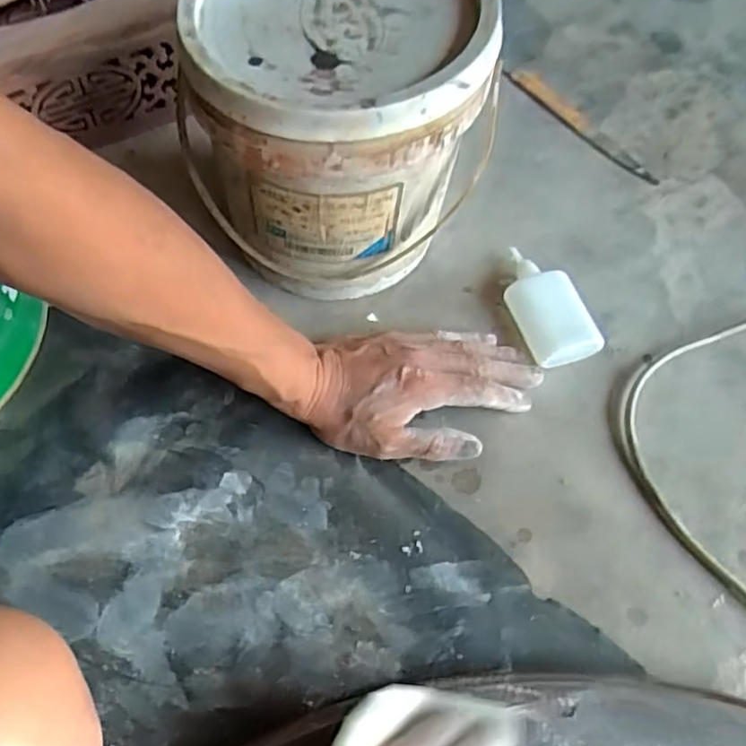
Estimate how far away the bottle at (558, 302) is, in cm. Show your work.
Edges: (512, 248), (574, 363)
True size ≈ 9.8 cm
Size in the image = √((574 - 512)² + (363 - 248)²) = 131 px
Focal length ≈ 630 px
Depth = focal length · true size / size in the image = 630 · 9.8 / 131 = 47.1 cm
